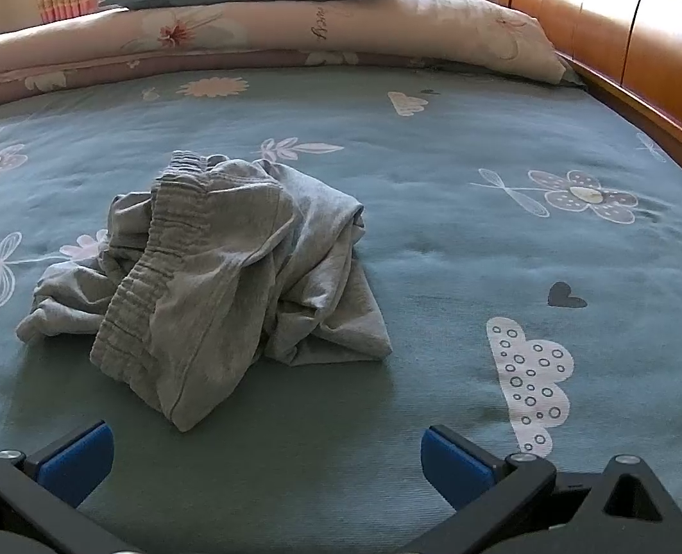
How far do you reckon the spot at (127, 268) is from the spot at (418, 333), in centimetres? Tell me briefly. A string stretched from the spot at (127, 268) to the spot at (418, 333) would measure 23.6cm.
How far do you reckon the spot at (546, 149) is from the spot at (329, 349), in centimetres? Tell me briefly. A string stretched from the spot at (546, 149) to the spot at (329, 349) would measure 54.0cm.
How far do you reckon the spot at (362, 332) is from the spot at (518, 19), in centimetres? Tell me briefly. A string stretched from the spot at (362, 332) to the spot at (518, 19) would measure 106.4cm.
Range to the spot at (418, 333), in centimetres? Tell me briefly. Measured from the camera, the spot at (418, 333) is 36.6cm away.
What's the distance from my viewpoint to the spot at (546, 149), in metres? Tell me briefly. The z-distance from the camera to the spot at (546, 149) is 0.679m.
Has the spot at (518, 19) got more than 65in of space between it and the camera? no
